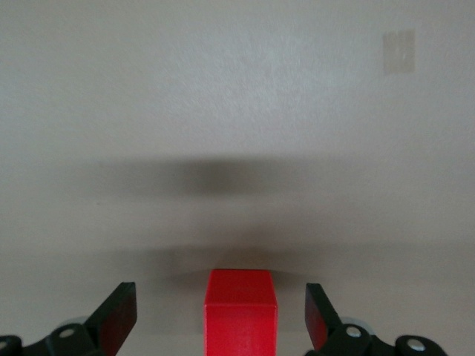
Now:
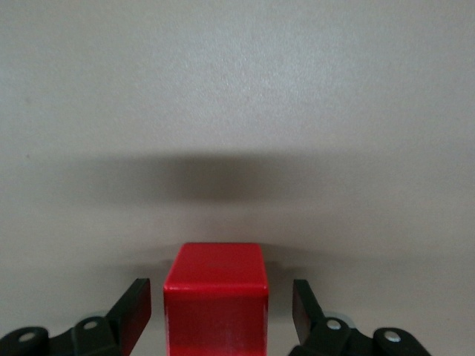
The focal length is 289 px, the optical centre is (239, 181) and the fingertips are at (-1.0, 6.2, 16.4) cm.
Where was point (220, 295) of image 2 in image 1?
[243, 312]
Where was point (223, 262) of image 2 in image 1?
[243, 287]
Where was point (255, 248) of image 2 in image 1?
[267, 274]
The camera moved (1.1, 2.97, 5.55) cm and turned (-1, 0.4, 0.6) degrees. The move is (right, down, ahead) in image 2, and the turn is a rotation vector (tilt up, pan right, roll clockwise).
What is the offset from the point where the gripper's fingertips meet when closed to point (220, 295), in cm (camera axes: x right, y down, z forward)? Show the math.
Same point in image 1: (243, 312)
Lens distortion: small
Without the rotation = (243, 312) rotated by (1, -0.4, -0.6) degrees = (242, 306)
Shift in x = 242 - 220 = 22 px
Pixels from centre = 242 - 239 = 3 px
Depth = (focal length * move right - pixels from centre * move ahead) / shift = (289 * 1.1 - 3 * 5.55) / 22 = (317.9 - 16.65) / 22 = 301.25 / 22 = 13.7 cm
Right of the camera = (x - centre x) * depth / focal length = (220 - 239) * 13.7 / 289 = -0.9 cm
Down from the camera = (y - centre y) * depth / focal length = (295 - 181) * 13.7 / 289 = 5.4 cm
From the fingertips = (right, down, depth) - fingertips = (-0.9, 5.4, 13.7) - (-1.0, 6.2, 16.4) = (0.1, -0.8, -2.7) cm
Between the fingers? maybe
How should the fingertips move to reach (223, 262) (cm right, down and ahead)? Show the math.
Same point in image 1: (243, 287)
Lens distortion: small
Without the rotation = (243, 287) rotated by (1, -0.4, -0.6) degrees = (242, 281)
Shift in x = 242 - 223 = 19 px
Pixels from centre = 242 - 239 = 3 px
Depth = (focal length * move right - pixels from centre * move ahead) / shift = (289 * 1.1 - 3 * 5.55) / 19 = (317.9 - 16.65) / 19 = 301.25 / 19 = 15.9 cm
Right of the camera = (x - centre x) * depth / focal length = (223 - 239) * 15.9 / 289 = -0.9 cm
Down from the camera = (y - centre y) * depth / focal length = (262 - 181) * 15.9 / 289 = 4.5 cm
From the fingertips = (right, down, depth) - fingertips = (-0.9, 4.5, 15.9) - (-1.0, 6.2, 16.4) = (0.1, -1.7, -0.5) cm
Between the fingers? maybe
